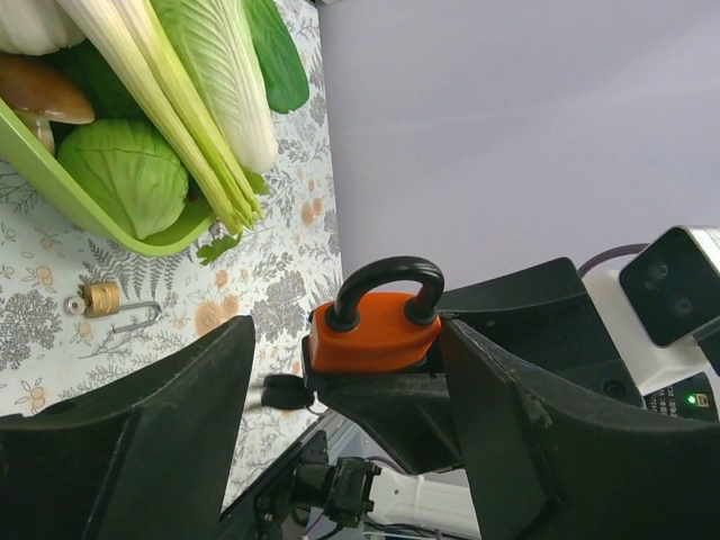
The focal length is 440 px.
Depth estimate for the orange padlock @ (377, 334), please.
(A) 140 millimetres
(B) 265 millimetres
(C) 74 millimetres
Answer: A
I'd like the distance from the camera to pixel (534, 275).
(A) 350 millimetres
(B) 200 millimetres
(C) 115 millimetres
Answer: B
Determine whether pixel (603, 410) is located at a distance greater than 100 millimetres from the camera.
(A) No
(B) Yes
Answer: A
Estimate the distance between the camera and pixel (482, 512).
(A) 68 millimetres
(B) 104 millimetres
Answer: B
what is the distance from camera to pixel (510, 306) minus the distance to pixel (362, 359)
(A) 23 millimetres
(B) 46 millimetres
Answer: B
Which lies at the greater depth: pixel (65, 273) or pixel (23, 431)?
(A) pixel (23, 431)
(B) pixel (65, 273)
Answer: B
